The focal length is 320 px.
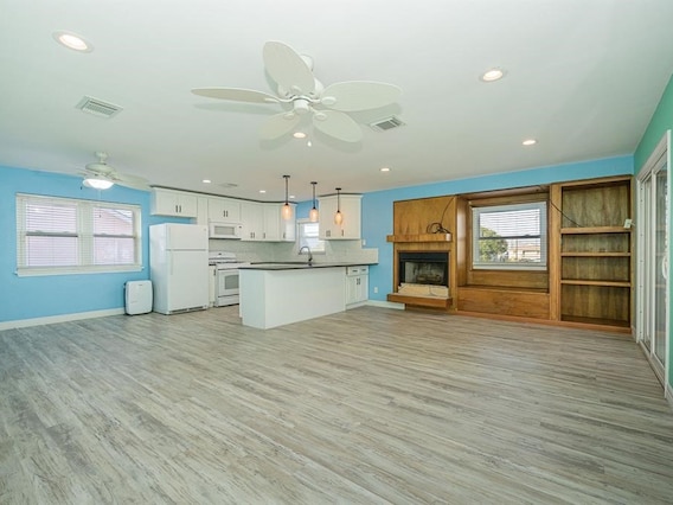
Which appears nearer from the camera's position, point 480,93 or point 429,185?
point 480,93

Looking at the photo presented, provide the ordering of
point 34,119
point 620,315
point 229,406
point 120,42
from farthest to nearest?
point 620,315
point 34,119
point 229,406
point 120,42

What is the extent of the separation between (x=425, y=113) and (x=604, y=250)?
4.00 metres

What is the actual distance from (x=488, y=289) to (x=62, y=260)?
290 inches

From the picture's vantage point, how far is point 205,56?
2.21 m

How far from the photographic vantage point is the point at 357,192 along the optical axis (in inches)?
279

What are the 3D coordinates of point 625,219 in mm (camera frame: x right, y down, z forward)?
(4374, -496, 4615)

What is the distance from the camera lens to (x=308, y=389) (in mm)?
2761

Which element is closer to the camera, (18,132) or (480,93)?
(480,93)

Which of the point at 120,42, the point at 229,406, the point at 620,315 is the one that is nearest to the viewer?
the point at 120,42

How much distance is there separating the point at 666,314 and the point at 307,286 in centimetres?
451

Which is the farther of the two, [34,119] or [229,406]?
[34,119]

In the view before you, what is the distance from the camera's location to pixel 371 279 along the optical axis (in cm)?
706

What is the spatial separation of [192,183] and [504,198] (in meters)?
5.87

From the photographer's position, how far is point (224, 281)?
7064 mm

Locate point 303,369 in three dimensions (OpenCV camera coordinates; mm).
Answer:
(-321, 1177, 3234)

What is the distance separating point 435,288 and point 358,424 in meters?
4.17

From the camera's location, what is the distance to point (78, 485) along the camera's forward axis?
1.69m

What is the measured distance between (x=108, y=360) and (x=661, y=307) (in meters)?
5.72

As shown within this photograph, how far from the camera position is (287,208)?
510 cm

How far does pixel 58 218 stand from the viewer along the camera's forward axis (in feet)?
18.3

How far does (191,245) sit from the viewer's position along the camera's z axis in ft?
21.1

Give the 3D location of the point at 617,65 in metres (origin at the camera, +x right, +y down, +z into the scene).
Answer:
(2.04, -1.35, 2.21)
